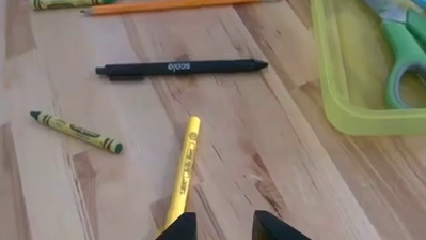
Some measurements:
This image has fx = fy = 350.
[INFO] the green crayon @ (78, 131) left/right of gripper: left
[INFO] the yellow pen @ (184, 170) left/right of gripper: left
